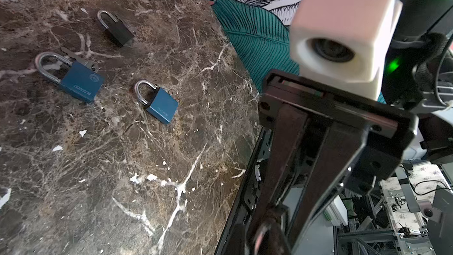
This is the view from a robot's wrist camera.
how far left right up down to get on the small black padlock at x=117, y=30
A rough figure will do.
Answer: Left 20 cm and up 4 cm.
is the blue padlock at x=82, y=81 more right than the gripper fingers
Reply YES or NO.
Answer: NO.
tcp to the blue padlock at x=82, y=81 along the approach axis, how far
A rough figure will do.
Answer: 19 cm.
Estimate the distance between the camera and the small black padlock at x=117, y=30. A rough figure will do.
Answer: 32 cm.
